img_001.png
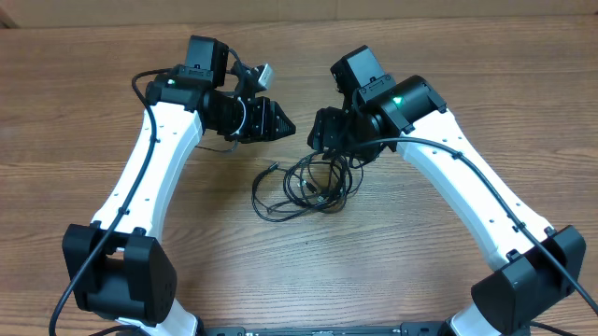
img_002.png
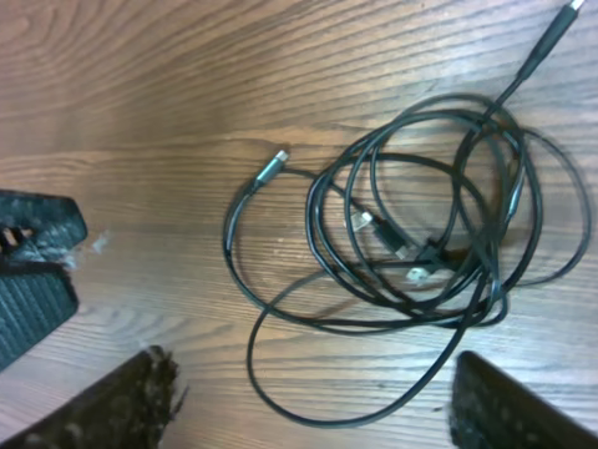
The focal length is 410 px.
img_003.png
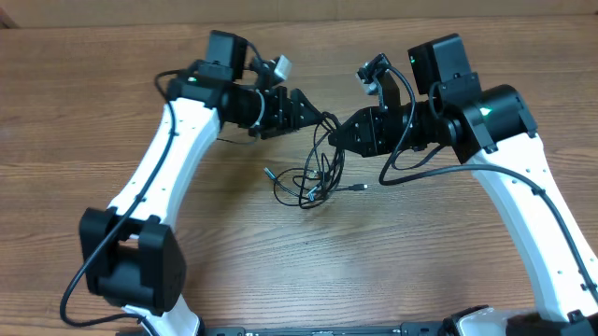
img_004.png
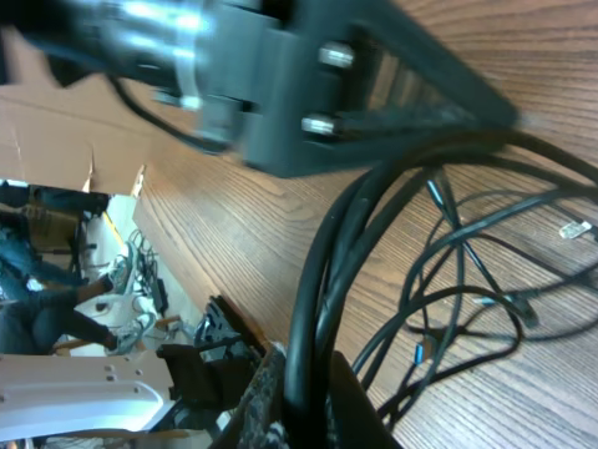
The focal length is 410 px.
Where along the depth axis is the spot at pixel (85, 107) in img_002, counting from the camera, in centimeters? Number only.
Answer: 37.1
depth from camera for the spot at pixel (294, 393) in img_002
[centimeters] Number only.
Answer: 35.0
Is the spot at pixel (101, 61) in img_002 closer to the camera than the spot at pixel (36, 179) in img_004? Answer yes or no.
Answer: yes
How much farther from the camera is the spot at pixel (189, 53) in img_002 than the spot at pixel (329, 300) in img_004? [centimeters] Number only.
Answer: 21.9
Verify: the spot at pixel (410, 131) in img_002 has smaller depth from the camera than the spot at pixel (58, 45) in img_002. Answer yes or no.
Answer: yes
